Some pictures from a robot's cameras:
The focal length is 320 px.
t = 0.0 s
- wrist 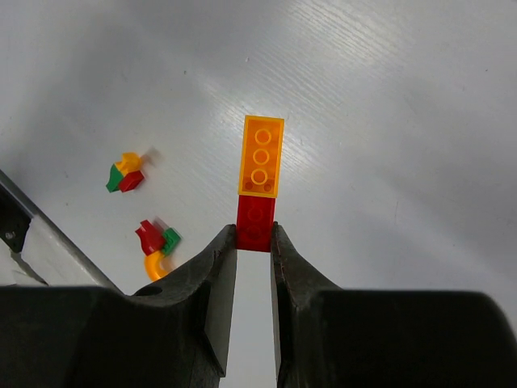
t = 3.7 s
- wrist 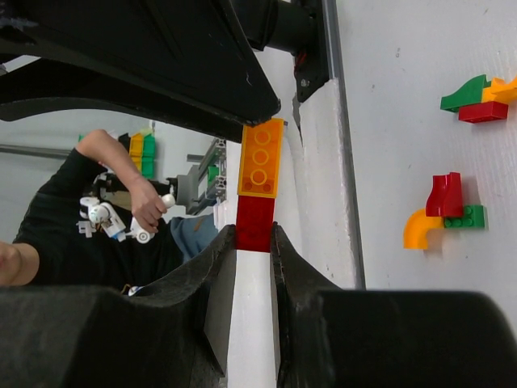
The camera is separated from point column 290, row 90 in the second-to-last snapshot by 24.8 centimetres.
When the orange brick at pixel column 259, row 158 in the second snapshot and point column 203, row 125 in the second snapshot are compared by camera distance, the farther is point column 203, row 125 in the second snapshot.
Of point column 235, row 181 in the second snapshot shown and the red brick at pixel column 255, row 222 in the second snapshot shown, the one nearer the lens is the red brick at pixel column 255, row 222 in the second snapshot shown.
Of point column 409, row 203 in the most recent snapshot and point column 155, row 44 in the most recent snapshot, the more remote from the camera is point column 409, row 203 in the most recent snapshot.
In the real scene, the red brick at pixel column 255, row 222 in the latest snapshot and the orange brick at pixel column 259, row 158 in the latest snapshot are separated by 2.8 centimetres, point to point.
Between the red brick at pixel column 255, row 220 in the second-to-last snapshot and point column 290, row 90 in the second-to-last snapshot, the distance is 14.7 centimetres.
